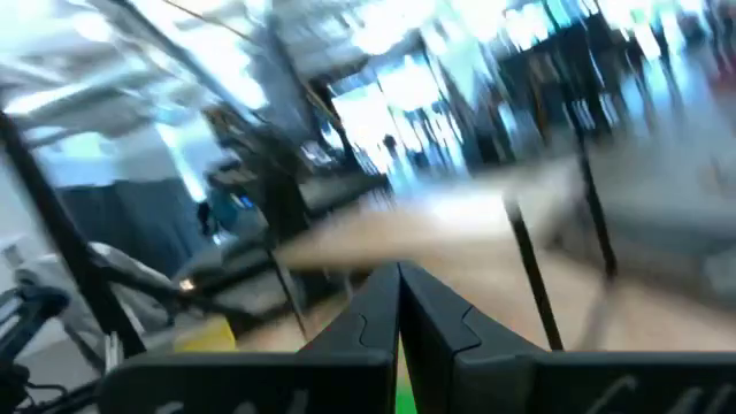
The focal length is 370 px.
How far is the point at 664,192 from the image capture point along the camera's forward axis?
7.028 feet

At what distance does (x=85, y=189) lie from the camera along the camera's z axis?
148.71 inches

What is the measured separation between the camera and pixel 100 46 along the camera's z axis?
10.775 feet

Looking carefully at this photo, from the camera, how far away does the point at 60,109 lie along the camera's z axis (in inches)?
137.11

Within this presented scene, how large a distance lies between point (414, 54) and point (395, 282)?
4043 millimetres

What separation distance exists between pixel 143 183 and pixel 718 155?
4.881 meters

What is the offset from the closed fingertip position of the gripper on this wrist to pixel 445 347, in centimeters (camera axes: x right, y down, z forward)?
(0.3, 0.5, -4.6)

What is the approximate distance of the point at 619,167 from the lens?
2811 millimetres

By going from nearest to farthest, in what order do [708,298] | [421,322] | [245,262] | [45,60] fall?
[421,322] → [708,298] → [245,262] → [45,60]

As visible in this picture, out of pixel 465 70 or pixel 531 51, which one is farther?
pixel 465 70

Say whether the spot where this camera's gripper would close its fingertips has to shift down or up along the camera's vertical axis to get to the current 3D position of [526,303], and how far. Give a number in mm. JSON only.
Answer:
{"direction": "down", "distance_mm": 101}

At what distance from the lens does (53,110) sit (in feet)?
11.313

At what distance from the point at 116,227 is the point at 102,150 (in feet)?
2.693

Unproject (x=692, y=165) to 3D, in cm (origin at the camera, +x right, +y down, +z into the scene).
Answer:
(210.1, -28.8, 235.1)

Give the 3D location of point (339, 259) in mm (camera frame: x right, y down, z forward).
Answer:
(-31, 63, 474)

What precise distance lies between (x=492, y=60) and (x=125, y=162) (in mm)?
3914

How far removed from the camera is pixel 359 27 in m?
3.776

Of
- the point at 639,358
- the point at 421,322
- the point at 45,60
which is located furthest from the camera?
the point at 45,60

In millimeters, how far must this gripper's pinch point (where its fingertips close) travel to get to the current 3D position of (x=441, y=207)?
391

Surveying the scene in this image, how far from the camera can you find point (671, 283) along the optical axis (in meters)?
0.405

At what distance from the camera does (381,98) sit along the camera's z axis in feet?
12.770

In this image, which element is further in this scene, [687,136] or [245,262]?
[687,136]

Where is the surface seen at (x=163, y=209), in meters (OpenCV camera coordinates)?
(-2.193, -0.002, 4.059)

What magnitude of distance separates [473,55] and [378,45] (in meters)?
0.947

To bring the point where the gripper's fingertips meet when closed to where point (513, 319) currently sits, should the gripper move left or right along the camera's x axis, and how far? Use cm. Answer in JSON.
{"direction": "right", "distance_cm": 17.3}

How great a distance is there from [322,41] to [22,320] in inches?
144.83

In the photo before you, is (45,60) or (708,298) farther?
(45,60)
